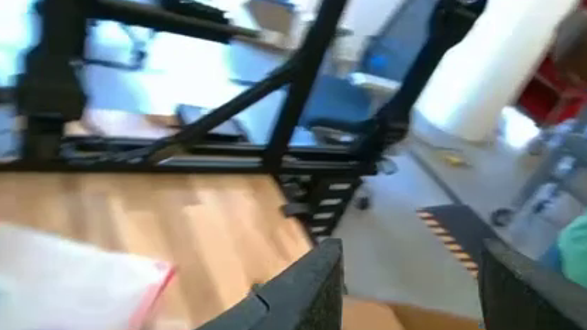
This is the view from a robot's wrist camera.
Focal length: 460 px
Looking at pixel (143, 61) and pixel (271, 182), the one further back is pixel (143, 61).
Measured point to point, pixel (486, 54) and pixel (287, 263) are 294cm apart.
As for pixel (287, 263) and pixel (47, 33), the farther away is pixel (287, 263).
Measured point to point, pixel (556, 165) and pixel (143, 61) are 246cm apart.
